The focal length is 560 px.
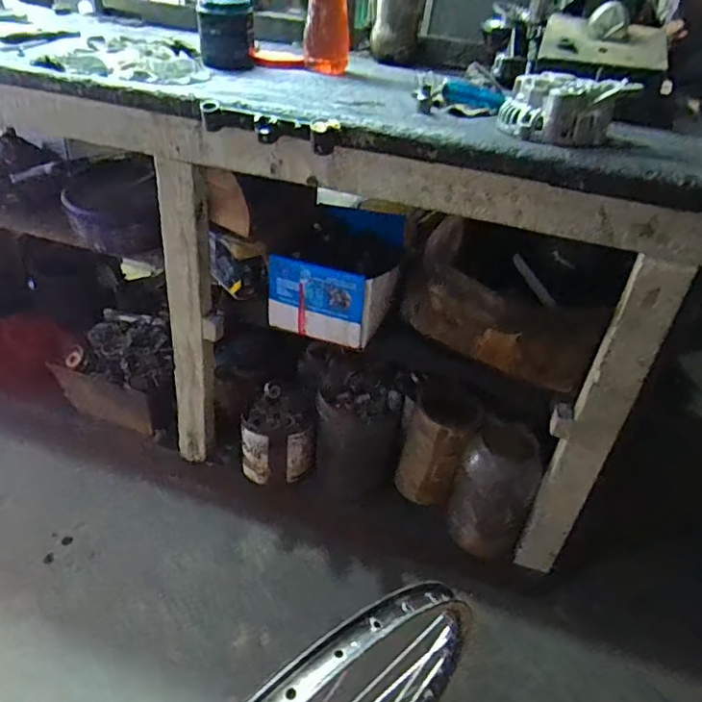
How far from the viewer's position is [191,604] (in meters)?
1.037

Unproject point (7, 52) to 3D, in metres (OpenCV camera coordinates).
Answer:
(-0.582, -0.505, 0.949)

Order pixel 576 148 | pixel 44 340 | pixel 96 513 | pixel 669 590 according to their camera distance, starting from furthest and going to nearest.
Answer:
pixel 44 340 → pixel 96 513 → pixel 669 590 → pixel 576 148

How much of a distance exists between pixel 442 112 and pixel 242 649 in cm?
94.7

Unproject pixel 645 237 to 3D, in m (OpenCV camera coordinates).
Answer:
(0.386, -0.149, 0.733)

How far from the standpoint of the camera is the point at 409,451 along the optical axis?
110.8cm

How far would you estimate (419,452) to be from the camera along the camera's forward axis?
1088 millimetres

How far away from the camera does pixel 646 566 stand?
43.07 inches

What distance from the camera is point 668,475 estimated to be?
3.615 feet

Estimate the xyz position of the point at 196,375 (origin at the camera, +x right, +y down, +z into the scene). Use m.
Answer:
(-0.302, 0.048, 1.097)

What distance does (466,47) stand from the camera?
1111mm

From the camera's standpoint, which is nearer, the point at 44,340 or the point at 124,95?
the point at 124,95

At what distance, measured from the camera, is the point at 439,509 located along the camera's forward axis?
3.611 ft

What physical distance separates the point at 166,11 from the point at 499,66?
2.726 ft

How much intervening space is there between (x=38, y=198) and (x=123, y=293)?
320 mm

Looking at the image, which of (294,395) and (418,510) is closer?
(418,510)

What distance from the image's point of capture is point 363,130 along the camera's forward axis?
739 millimetres

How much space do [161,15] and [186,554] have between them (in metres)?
1.233

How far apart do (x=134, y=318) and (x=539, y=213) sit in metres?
0.957

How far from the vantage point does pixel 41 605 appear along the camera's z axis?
3.357 ft

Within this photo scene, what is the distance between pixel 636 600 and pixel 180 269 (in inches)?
41.85

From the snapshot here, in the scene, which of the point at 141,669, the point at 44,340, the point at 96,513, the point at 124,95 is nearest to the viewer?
the point at 124,95
